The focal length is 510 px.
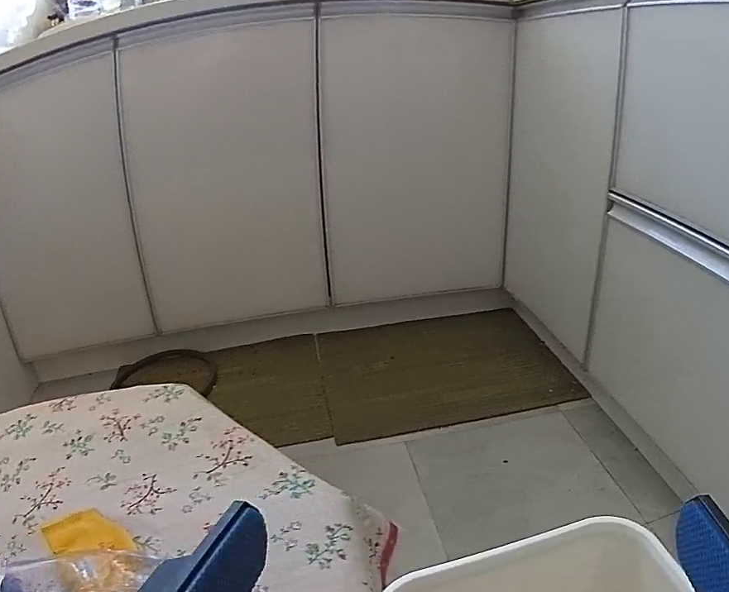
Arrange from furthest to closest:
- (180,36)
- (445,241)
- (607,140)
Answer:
1. (445,241)
2. (180,36)
3. (607,140)

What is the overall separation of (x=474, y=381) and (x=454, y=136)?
510mm

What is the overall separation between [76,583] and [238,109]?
86.0 cm

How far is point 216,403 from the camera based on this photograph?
99.2 cm

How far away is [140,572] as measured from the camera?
311 millimetres

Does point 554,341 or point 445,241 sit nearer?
point 554,341

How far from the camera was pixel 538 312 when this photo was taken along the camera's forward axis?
3.339ft

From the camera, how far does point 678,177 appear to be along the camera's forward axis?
54.3 centimetres

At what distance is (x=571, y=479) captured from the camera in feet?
2.357

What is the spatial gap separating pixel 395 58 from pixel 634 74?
1.618 feet

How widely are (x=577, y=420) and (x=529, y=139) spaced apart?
0.559m

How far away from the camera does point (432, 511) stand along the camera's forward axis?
0.697 meters

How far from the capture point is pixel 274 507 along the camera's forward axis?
39.9cm

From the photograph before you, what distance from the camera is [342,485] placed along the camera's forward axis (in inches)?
30.15

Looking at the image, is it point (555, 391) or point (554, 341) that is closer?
point (555, 391)

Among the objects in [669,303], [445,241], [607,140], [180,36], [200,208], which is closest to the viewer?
[669,303]

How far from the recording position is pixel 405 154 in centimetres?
103.1

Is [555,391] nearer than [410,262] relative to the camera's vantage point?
Yes

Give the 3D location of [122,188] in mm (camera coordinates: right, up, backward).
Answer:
(-508, 230, -960)

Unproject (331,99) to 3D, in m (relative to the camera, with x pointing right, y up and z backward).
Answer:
(-0.078, 0.389, -0.964)

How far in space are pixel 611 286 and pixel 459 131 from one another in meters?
0.482

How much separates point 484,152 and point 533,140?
0.128 m

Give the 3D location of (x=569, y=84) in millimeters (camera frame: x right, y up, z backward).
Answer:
(331, 376, -776)
